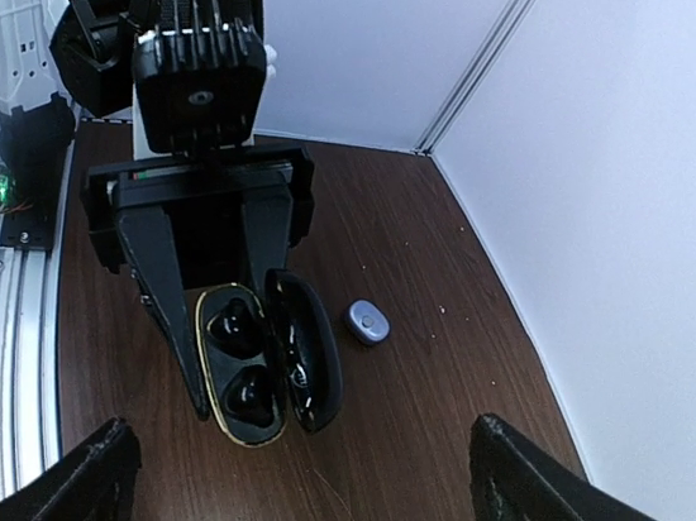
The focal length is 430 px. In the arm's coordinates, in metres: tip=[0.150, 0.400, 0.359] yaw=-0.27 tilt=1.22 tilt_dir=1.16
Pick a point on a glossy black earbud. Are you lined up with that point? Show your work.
Glossy black earbud: at (249, 391)
Spot straight below the gripper: (175, 519)
Offset right in the picture ≈ -0.010 m, after correcting for the viewing angle (in raw pixels, the point is right of the landing spot)
Offset up in the picture ≈ 0.020 m
Picture right, in the arm's axes = (cos(yaw), sin(yaw)) = (cos(-0.27), sin(-0.27)) = (0.964, -0.267)
Picture up, in the arm's axes = (-sin(yaw), cos(yaw)) = (0.267, 0.964)
Move = offset right · picture right + offset up · picture up = -0.010 · (0.964, -0.267) + 0.020 · (0.267, 0.964) = (-0.004, 0.022) m
Goal = tip + move = (0.150, 0.400) + (-0.004, 0.022) = (0.146, 0.422) m
Distance to move = √((-0.004)² + 0.022²) = 0.022 m
Lined up (within 0.02 m)? 0.022 ≥ 0.02, so no
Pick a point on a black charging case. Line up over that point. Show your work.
Black charging case: at (270, 355)
Spot straight below the gripper: (175, 519)
Offset right in the picture ≈ -0.003 m
Offset up in the picture ≈ 0.033 m
Picture right, in the arm's axes = (cos(yaw), sin(yaw)) = (cos(-0.27), sin(-0.27)) = (0.964, -0.267)
Picture up, in the arm's axes = (-sin(yaw), cos(yaw)) = (0.267, 0.964)
Move = offset right · picture right + offset up · picture up = -0.003 · (0.964, -0.267) + 0.033 · (0.267, 0.964) = (0.006, 0.033) m
Goal = tip + move = (0.150, 0.400) + (0.006, 0.033) = (0.156, 0.433) m
Distance to move = √(0.006² + 0.033²) = 0.034 m
Lined up already (within 0.02 m)? 0.034 ≥ 0.02, so no
